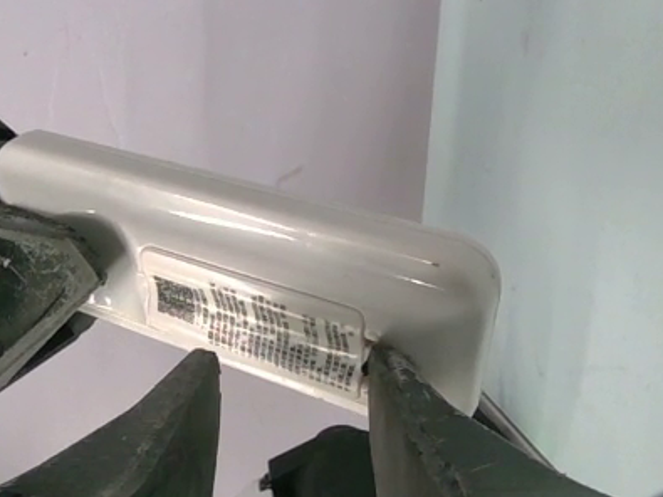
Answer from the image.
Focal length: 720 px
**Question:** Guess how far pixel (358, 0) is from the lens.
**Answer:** The distance from the camera to pixel (358, 0) is 65.8 centimeters.

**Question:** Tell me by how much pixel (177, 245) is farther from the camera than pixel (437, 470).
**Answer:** The depth gap between pixel (437, 470) and the farther pixel (177, 245) is 7.5 centimeters.

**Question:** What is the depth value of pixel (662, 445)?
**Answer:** From the viewpoint of this photo, pixel (662, 445) is 31.9 centimeters away.

